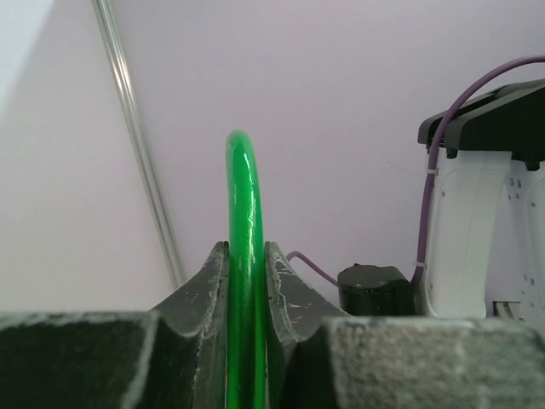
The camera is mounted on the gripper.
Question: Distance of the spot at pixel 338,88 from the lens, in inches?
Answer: approx. 28.7in

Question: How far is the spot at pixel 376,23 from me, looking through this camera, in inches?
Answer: approx. 26.6in

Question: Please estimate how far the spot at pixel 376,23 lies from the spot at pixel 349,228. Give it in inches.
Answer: approx. 15.9in

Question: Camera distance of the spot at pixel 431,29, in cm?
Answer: approx. 64.8cm

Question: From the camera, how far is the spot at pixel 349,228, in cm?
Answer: approx. 79.9cm

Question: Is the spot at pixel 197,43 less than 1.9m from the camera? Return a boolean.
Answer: true

